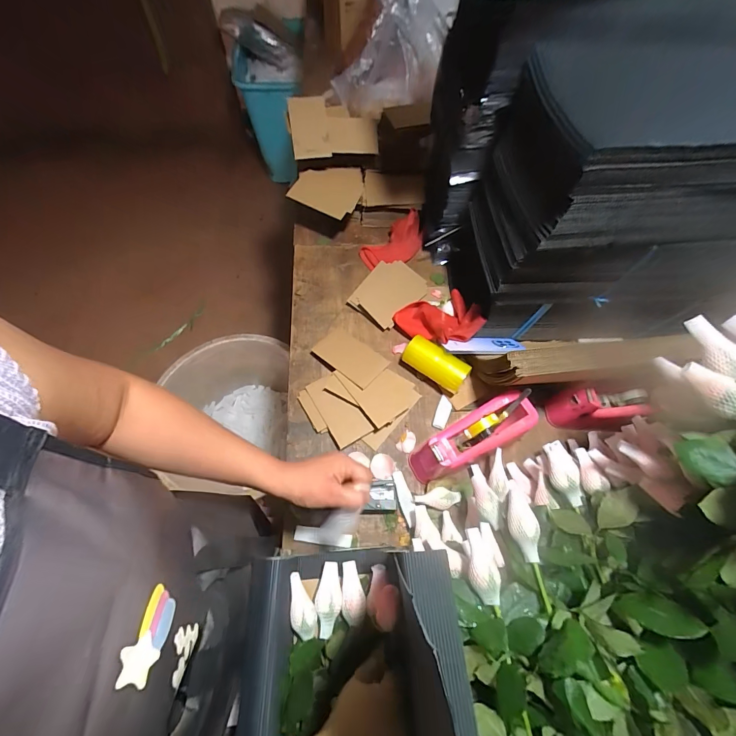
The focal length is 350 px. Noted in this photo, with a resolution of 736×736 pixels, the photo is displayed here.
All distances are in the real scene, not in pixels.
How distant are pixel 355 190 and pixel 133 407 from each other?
64.2 centimetres

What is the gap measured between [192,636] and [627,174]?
56.4 centimetres

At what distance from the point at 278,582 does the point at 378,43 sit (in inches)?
51.25

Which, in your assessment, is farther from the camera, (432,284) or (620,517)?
(432,284)

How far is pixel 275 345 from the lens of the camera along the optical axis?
120.3cm

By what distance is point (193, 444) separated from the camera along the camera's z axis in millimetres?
395

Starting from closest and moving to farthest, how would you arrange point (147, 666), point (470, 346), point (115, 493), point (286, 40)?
point (147, 666), point (115, 493), point (470, 346), point (286, 40)

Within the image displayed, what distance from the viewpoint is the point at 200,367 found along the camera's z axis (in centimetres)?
129.4

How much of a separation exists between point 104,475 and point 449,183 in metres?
0.64

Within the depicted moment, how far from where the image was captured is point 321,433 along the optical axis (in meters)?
0.63

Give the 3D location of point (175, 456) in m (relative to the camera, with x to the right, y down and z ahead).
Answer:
(-0.215, 0.099, 0.387)

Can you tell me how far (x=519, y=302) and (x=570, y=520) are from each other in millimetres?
332

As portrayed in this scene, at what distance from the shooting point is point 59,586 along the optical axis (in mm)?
173

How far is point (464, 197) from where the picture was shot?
63.9 centimetres

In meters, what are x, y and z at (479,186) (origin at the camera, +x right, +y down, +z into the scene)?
(0.200, -0.326, 0.622)

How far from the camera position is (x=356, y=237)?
858 millimetres

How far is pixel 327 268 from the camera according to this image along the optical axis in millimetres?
791

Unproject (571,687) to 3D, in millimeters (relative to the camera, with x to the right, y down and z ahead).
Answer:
(203, 318, 344)

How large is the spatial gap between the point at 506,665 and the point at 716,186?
574 millimetres

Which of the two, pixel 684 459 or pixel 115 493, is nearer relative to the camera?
pixel 115 493

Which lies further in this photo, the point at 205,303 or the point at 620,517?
the point at 205,303

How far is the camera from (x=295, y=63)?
189.5 centimetres

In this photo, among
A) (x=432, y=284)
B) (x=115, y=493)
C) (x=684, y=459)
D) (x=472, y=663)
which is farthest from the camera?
(x=432, y=284)
